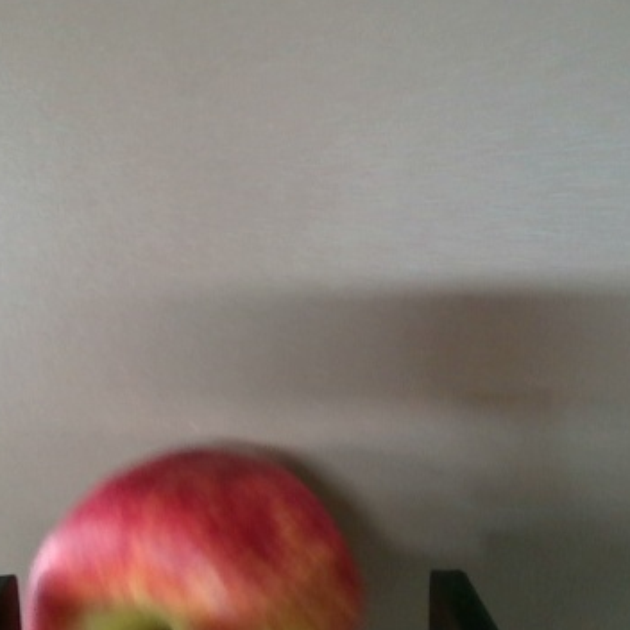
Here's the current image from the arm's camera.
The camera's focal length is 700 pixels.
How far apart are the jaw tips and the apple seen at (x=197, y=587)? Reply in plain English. Straight-line range from the fingertips to the apple seen at (x=197, y=587): 1.2 inches.
